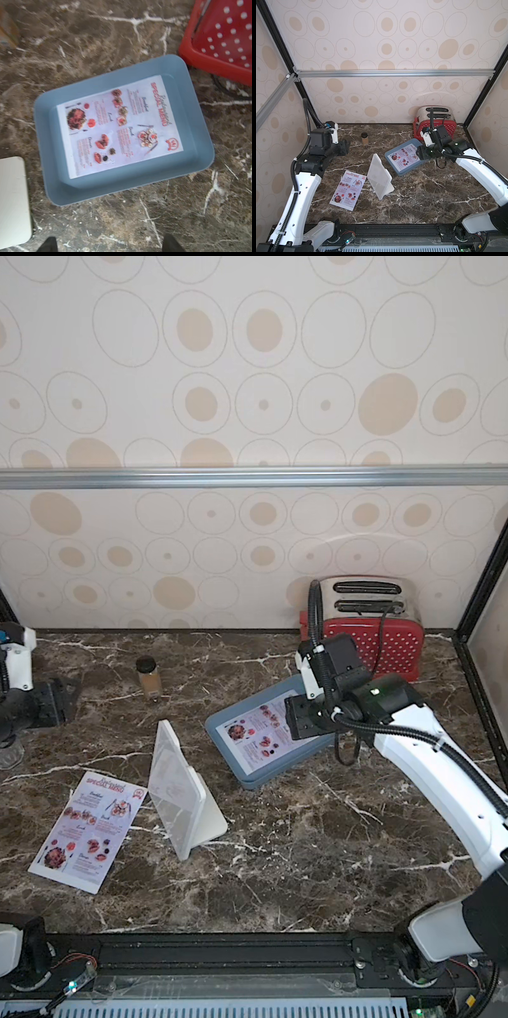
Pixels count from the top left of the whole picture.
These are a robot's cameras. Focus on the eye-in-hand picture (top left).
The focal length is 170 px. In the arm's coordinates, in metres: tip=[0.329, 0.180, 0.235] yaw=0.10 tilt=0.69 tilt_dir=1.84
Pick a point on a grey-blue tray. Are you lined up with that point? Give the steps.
Grey-blue tray: at (50, 153)
Where the gripper would land, going straight down: (126, 206)
Gap right in the picture ~ -0.135 m
Gap up in the picture ~ 0.083 m
Picture right, in the arm's axes = (cos(yaw), sin(yaw)) = (cos(0.10), sin(0.10)) = (0.995, 0.100)
Picture up, in the arm's axes = (-sin(yaw), cos(yaw)) = (-0.100, 0.995)
Move = gap right * picture right + gap up * picture up = -0.135 * (0.995, 0.100) + 0.083 * (-0.100, 0.995) = (-0.143, 0.069) m
New position = tip + move = (0.329, 0.180) + (-0.143, 0.069) = (0.186, 0.249) m
Length of the move = sqrt((-0.143)**2 + 0.069**2) = 0.159 m
Lined up (within 0.02 m)? 0.159 >= 0.02, so no
